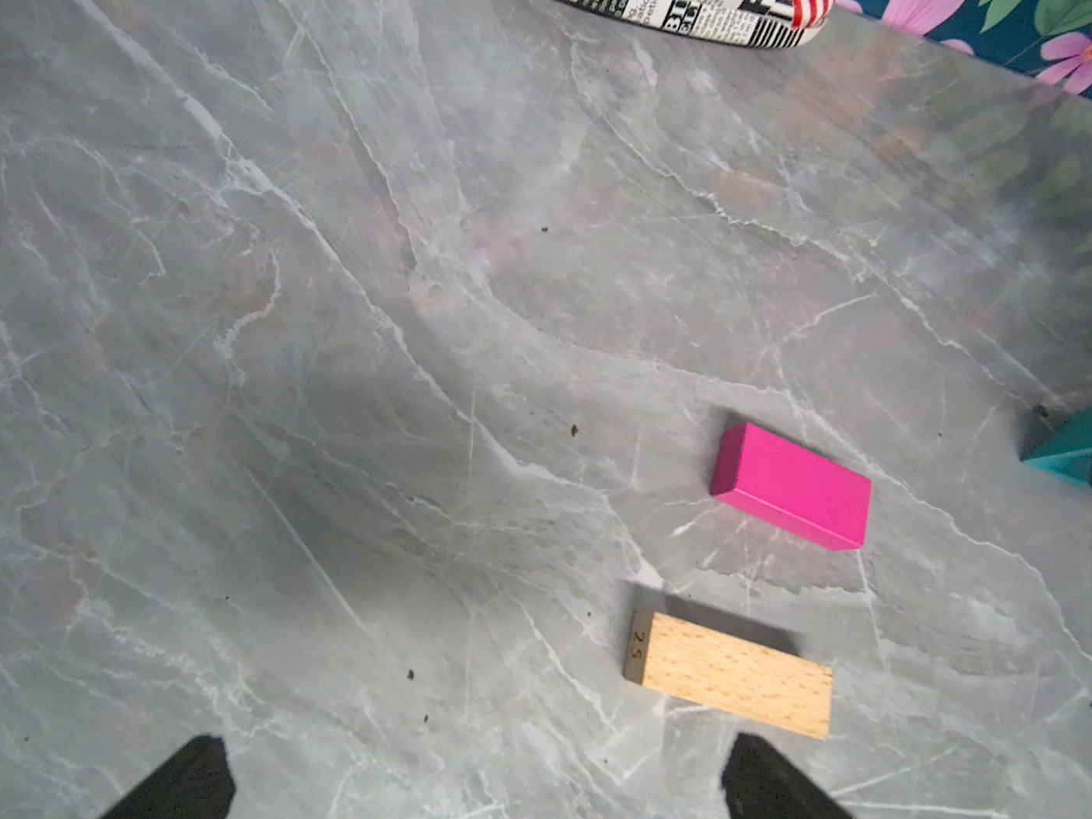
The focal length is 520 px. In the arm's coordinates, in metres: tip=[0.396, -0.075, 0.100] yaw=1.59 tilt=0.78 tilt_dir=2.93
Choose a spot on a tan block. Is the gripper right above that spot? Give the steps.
Tan block: at (732, 675)
Where the gripper would land: (436, 699)
Gap right in the picture ≈ 0.104 m
Gap up in the picture ≈ 0.005 m
Picture right, in the arm's axes = (cos(yaw), sin(yaw)) = (cos(1.59), sin(1.59)) = (-0.019, 1.000)
Picture up, in the arm's axes = (-sin(yaw), cos(yaw)) = (-1.000, -0.019)
Move = gap right × picture right + gap up × picture up = 0.104 × (-0.019, 1.000) + 0.005 × (-1.000, -0.019) = (-0.007, 0.104) m
Goal = tip + move = (0.396, -0.075) + (-0.007, 0.104) = (0.389, 0.029) m
Distance to move = √((-0.007)² + 0.104²) = 0.104 m
Lined up (within 0.02 m)? 0.104 ≥ 0.02, so no
